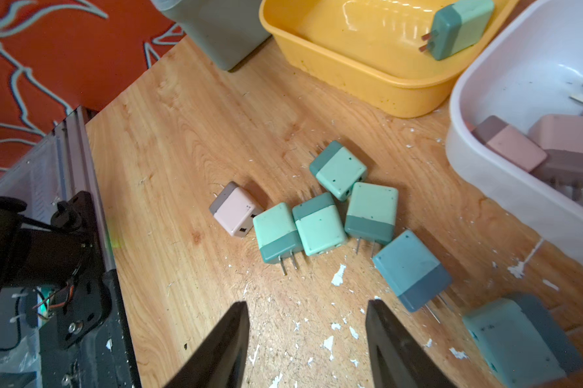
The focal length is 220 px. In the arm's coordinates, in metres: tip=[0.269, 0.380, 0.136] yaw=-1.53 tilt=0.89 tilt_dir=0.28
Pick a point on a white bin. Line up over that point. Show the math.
White bin: at (560, 46)
Going straight down, the gripper lands at: (343, 297)
Gap right in the picture ≈ 0.207 m
Gap up in the picture ≈ 0.196 m
Picture right, in the arm's axes = (cos(yaw), sin(yaw)) = (cos(-1.53), sin(-1.53)) = (0.041, -0.999)
Picture up, in the arm's axes = (-sin(yaw), cos(yaw)) = (0.999, 0.041)
Move = gap right · picture right + gap up · picture up = 0.207 · (0.041, -0.999) + 0.196 · (0.999, 0.041) = (0.204, -0.199) m
New position = tip + move = (0.269, 0.380) + (0.204, -0.199) = (0.473, 0.181) m
Distance to move = √(0.204² + (-0.199)²) = 0.285 m
Lined up before the move (within 0.02 m)? 0.285 ≥ 0.02, so no
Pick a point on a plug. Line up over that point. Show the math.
Plug: at (234, 207)
Going straight down, the gripper lands at: (343, 297)
Gap right in the picture ≈ -0.108 m
Gap up in the picture ≈ 0.079 m
Picture right, in the arm's axes = (cos(yaw), sin(yaw)) = (cos(-1.53), sin(-1.53)) = (0.041, -0.999)
Picture up, in the arm's axes = (-sin(yaw), cos(yaw)) = (0.999, 0.041)
Move = gap right · picture right + gap up · picture up = -0.108 · (0.041, -0.999) + 0.079 · (0.999, 0.041) = (0.074, 0.111) m
New position = tip + move = (0.269, 0.380) + (0.074, 0.111) = (0.343, 0.491) m
Distance to move = √(0.074² + 0.111²) = 0.133 m
Lined up before the move (within 0.02 m)? 0.133 ≥ 0.02, so no
